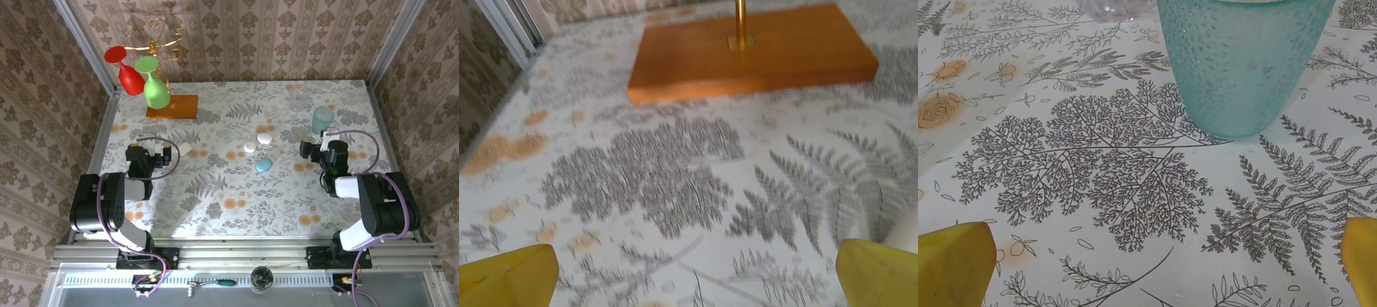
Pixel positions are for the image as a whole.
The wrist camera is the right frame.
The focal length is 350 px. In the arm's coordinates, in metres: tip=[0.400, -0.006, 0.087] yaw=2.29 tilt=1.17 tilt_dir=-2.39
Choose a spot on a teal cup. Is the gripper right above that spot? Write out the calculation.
Teal cup: pixel (1251, 15)
Where the gripper would land: (1180, 302)
Offset right in the image: about 0.031 m
Offset up in the image: about 0.064 m
Image right, in the arm's axes = (cos(yaw), sin(yaw)) = (cos(2.29), sin(2.29)) = (-0.659, 0.752)
Image up, in the arm's axes = (-sin(yaw), cos(yaw)) = (-0.752, -0.659)
Move = offset right * image right + offset up * image up = 0.031 * (-0.659, 0.752) + 0.064 * (-0.752, -0.659) = (-0.069, -0.019) m
Goal = tip + move = (0.400, -0.006) + (-0.069, -0.019) = (0.331, -0.025) m
Distance to move = sqrt((-0.069)^2 + (-0.019)^2) = 0.072 m
Lined up (within 0.02 m)? 0.072 >= 0.02, so no
